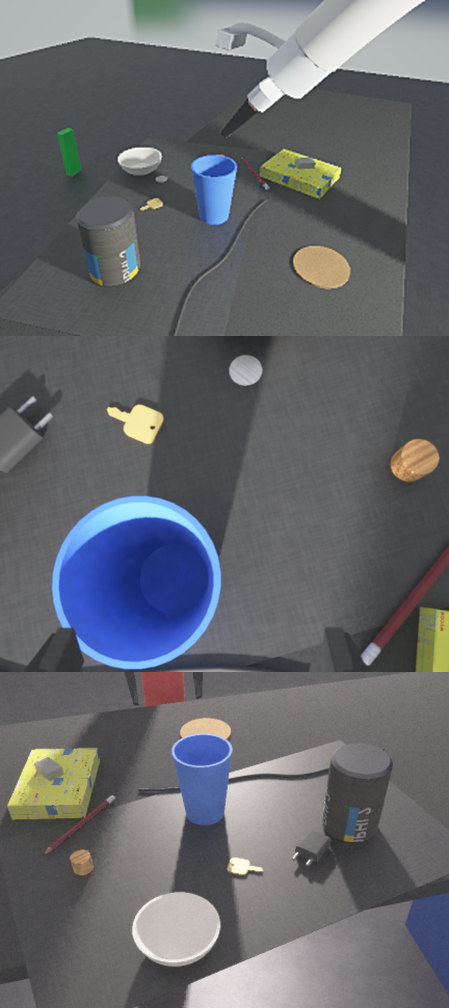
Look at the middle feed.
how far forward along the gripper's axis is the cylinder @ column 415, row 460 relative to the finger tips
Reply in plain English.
Close to 0.171 m.

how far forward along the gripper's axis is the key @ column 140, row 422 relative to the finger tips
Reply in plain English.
Close to 0.211 m.

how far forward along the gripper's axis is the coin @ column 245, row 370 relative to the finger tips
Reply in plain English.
Close to 0.237 m.

